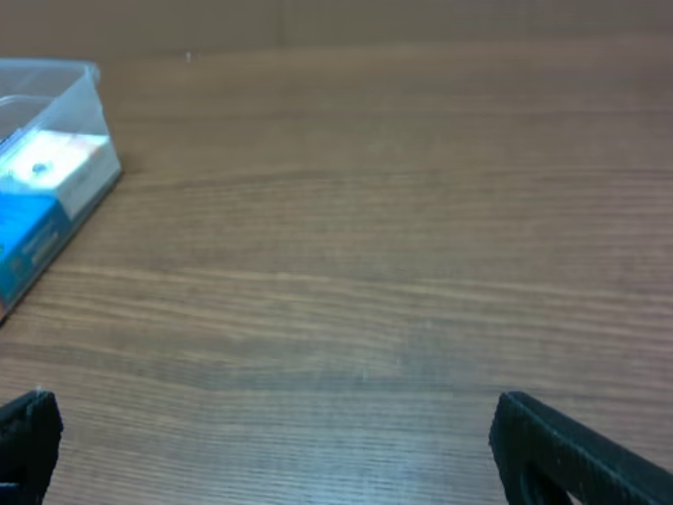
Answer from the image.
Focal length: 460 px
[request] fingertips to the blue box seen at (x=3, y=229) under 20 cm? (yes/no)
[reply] No.
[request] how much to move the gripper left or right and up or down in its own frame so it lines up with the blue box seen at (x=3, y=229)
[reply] Left by 20.1 cm; down by 5.5 cm.
